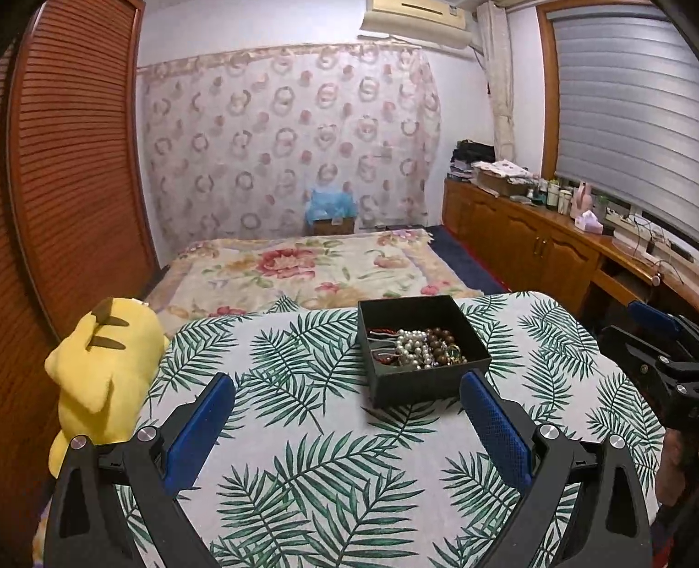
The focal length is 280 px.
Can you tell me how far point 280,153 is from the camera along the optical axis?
1880 mm

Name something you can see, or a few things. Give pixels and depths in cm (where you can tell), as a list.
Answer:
- yellow plush toy (101,372)
- leafy counter (303,464): 22.1 cm
- black box (422,347): 32.4 cm

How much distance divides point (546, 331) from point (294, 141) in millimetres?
2001

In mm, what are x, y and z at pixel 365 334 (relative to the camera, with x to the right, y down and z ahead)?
(17, 55, 308)

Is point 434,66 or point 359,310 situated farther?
point 434,66

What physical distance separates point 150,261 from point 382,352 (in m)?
1.24

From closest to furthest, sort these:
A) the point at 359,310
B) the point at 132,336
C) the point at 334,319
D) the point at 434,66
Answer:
1. the point at 359,310
2. the point at 334,319
3. the point at 132,336
4. the point at 434,66

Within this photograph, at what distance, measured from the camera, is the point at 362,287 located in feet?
3.44

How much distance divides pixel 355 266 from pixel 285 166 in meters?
1.18

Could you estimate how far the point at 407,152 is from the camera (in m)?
2.03

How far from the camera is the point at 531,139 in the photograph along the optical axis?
1584mm

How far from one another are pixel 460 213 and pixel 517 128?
2.931ft

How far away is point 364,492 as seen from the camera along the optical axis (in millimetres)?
197

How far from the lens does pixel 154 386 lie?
0.928 ft

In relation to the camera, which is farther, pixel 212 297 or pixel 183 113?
pixel 183 113

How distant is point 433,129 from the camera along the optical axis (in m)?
1.97

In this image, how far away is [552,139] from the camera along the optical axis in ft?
4.62

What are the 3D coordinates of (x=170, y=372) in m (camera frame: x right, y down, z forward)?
(-0.239, 0.116, 0.308)
